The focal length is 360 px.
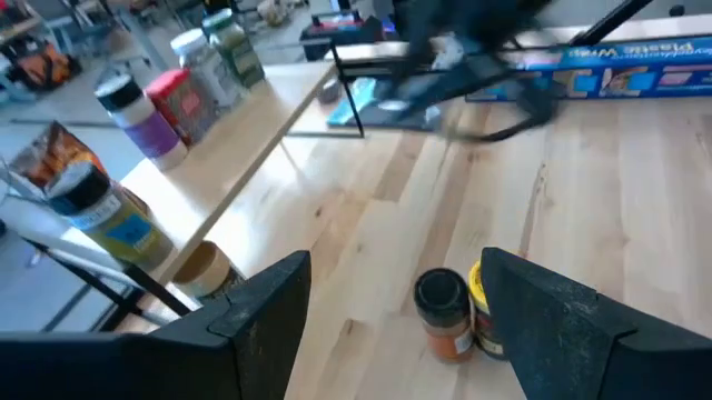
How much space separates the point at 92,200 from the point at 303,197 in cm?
32.2

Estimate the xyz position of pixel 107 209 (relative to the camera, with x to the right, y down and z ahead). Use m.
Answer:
(-0.203, 0.005, 0.288)

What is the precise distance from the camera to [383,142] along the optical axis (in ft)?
2.03

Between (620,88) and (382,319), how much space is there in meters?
0.48

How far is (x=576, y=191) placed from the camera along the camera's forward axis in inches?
17.51

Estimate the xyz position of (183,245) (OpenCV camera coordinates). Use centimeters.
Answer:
(-17.1, 4.1, 34.9)

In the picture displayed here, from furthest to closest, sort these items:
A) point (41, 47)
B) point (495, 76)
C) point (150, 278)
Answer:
point (41, 47)
point (150, 278)
point (495, 76)

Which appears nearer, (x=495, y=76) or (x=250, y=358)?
(x=250, y=358)

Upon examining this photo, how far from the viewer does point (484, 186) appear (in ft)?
1.62

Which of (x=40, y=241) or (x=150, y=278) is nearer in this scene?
(x=150, y=278)

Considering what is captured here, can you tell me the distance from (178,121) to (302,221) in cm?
21.3

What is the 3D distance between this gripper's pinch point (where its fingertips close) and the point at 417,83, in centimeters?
21.0

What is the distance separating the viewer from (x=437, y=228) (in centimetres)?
46.5

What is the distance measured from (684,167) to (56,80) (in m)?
5.76

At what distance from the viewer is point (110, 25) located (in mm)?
3619

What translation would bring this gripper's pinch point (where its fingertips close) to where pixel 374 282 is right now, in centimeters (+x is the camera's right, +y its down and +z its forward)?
(0.9, 7.7, 32.6)

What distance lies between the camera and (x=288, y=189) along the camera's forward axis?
603mm

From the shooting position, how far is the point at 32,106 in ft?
13.54

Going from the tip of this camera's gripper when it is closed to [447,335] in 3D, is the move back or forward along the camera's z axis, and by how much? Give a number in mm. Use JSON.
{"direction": "forward", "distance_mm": 194}

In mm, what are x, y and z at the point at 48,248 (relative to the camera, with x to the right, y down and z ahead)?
(-328, 48, 377)

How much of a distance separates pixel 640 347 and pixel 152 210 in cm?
44.5

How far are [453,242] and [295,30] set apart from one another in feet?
10.85

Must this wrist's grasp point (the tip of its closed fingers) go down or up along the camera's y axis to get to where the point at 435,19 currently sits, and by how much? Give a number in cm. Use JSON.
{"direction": "up", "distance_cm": 14.8}

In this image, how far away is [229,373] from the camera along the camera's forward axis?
60 mm

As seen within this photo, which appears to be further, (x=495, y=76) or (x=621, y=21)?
(x=621, y=21)

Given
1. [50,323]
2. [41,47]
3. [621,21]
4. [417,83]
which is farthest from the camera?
[41,47]

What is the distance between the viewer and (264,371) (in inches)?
2.91
